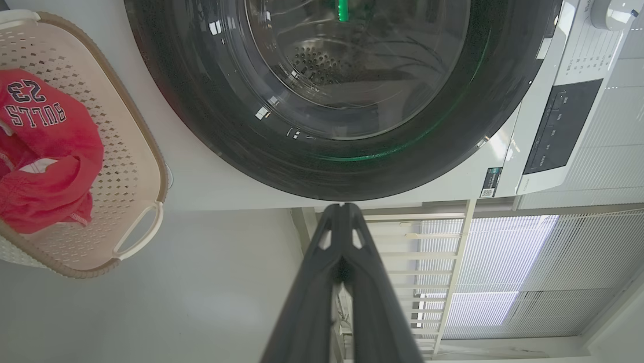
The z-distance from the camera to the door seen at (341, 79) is 42.2 cm.
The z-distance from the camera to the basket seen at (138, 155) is 47.6 cm.
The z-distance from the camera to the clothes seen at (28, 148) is 32.5 cm.
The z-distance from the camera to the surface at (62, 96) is 35.9 cm.
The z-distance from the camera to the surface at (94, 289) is 50.9 cm.
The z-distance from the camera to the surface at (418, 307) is 223.9 cm.
